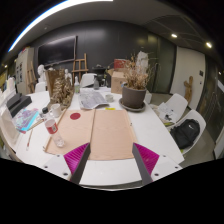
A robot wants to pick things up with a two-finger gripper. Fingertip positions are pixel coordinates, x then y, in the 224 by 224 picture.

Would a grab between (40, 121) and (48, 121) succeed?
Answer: No

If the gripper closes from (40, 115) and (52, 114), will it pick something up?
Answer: Yes

